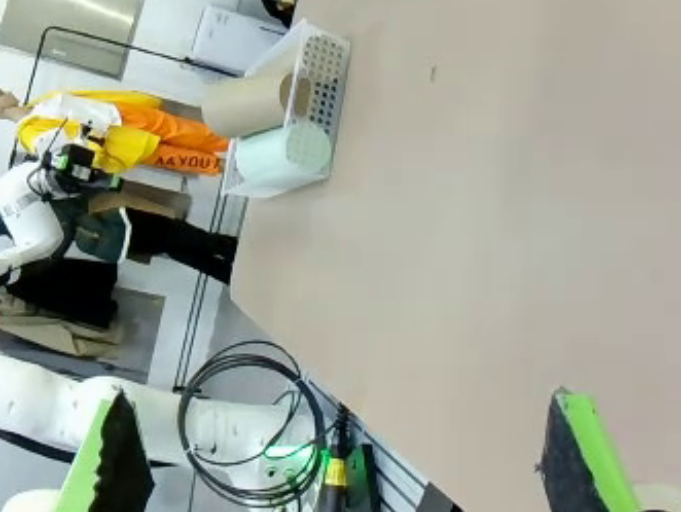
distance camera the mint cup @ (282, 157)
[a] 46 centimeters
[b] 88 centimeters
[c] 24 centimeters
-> b
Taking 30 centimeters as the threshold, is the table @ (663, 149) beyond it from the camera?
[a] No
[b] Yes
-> b
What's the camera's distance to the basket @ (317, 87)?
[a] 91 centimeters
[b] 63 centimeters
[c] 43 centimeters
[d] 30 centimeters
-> a
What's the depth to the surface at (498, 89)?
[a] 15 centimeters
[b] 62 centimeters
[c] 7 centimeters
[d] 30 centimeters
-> b
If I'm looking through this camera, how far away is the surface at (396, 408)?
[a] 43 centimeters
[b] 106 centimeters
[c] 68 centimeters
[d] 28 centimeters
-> c
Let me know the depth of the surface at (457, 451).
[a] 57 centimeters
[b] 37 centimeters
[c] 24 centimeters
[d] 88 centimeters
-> a
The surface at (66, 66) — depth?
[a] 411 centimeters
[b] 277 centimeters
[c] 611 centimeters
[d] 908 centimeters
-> a
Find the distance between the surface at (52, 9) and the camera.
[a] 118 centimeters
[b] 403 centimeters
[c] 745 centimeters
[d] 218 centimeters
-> b
